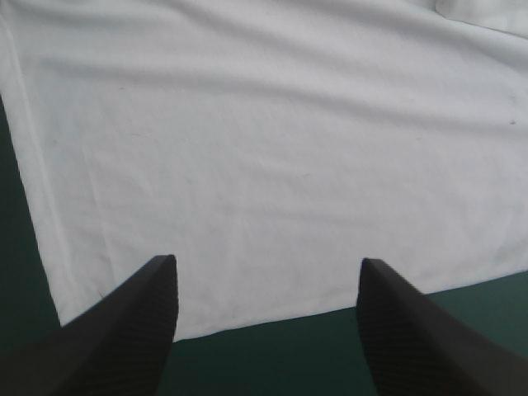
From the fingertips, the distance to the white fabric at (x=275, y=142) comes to 16.1 cm.
